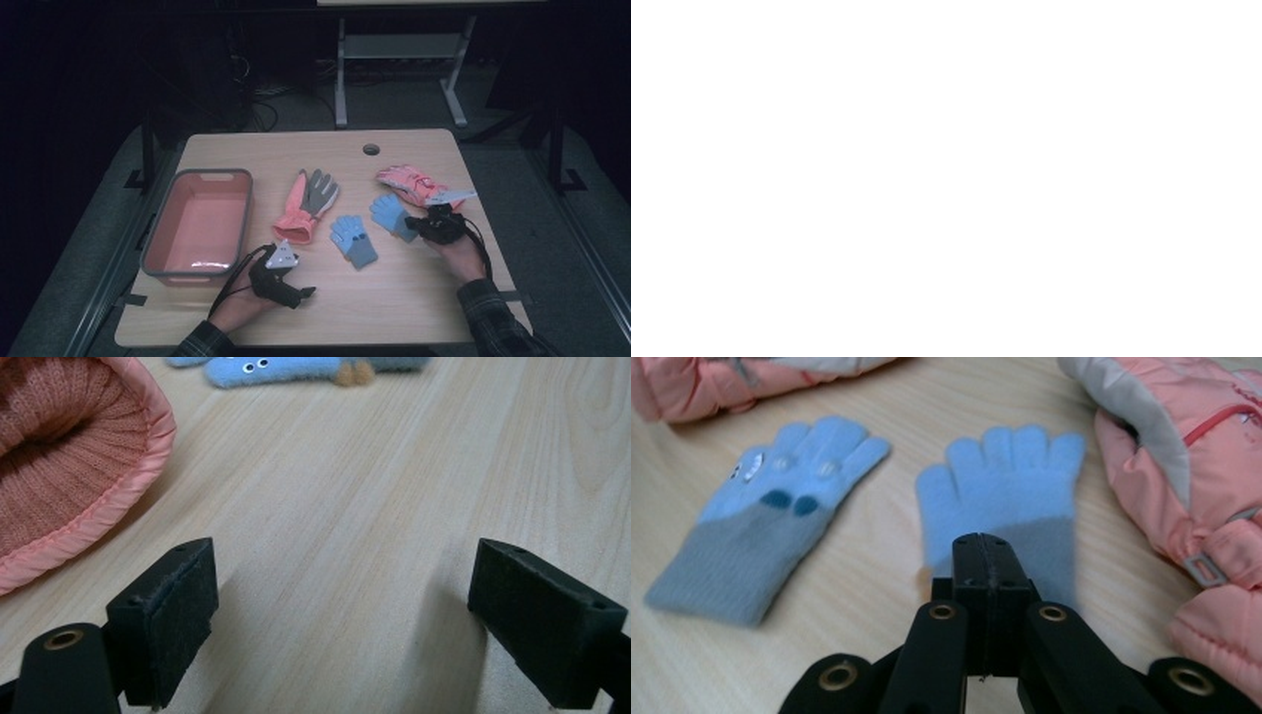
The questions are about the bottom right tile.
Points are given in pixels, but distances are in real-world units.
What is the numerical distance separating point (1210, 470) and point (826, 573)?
0.16 meters

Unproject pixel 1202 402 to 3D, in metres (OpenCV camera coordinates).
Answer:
(0.098, -0.051, 0.123)

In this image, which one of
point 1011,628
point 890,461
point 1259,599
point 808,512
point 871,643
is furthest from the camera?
point 890,461

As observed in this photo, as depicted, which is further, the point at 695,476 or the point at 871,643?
the point at 695,476

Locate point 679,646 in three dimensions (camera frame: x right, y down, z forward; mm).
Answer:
(-119, 50, 144)

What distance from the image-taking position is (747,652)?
0.14 meters

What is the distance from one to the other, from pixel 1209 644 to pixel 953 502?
0.12m

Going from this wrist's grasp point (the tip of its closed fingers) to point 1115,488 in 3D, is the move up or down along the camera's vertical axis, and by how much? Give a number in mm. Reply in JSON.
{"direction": "up", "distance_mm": 28}

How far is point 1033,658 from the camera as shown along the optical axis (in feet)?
0.22

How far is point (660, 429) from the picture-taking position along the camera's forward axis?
224 millimetres

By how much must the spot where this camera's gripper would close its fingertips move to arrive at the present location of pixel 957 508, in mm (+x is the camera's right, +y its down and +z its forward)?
(-3, -20, 53)

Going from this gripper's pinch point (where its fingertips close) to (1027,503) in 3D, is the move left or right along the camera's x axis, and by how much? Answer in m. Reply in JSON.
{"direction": "right", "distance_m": 0.032}

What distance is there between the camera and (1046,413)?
0.662 ft

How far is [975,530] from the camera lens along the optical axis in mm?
156

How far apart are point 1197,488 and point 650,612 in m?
0.24

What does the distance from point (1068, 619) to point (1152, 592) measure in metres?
0.10

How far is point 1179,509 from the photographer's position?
12.3cm

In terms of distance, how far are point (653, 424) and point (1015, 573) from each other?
0.920 feet

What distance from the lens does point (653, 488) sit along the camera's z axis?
7.67 inches

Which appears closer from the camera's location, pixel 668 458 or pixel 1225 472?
pixel 1225 472

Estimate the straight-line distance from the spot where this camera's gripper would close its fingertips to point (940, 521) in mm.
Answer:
53

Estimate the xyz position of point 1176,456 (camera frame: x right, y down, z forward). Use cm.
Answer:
(8.8, -3.0, 12.2)

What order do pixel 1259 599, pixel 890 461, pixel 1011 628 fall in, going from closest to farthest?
pixel 1011 628
pixel 1259 599
pixel 890 461

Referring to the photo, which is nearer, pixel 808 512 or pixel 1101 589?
pixel 1101 589

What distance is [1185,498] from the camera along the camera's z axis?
4.75 inches

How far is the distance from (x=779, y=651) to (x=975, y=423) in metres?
0.16

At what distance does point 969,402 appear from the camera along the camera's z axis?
0.21 meters
